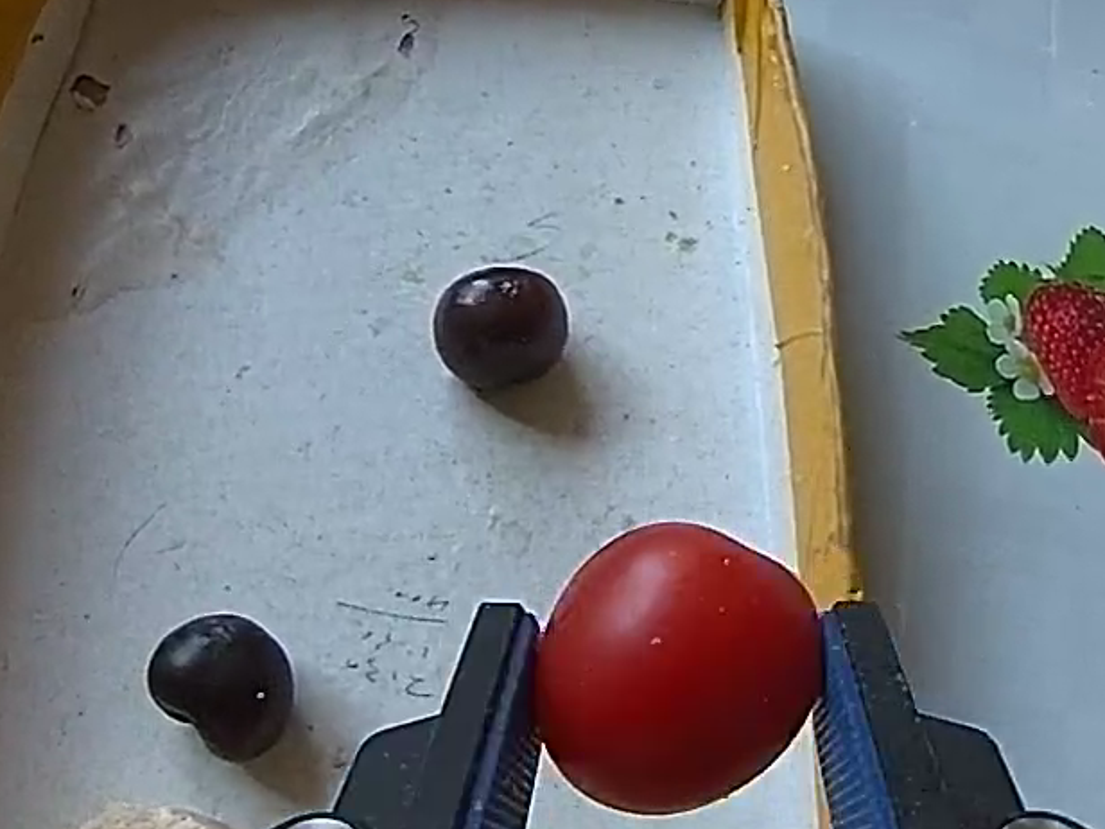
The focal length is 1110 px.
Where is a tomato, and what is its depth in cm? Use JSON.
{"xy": [675, 691], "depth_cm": 10.6}
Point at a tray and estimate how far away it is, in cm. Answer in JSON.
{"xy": [811, 322], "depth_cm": 22.4}
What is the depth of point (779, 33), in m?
0.255
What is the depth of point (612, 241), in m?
0.262
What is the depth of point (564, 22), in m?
0.291
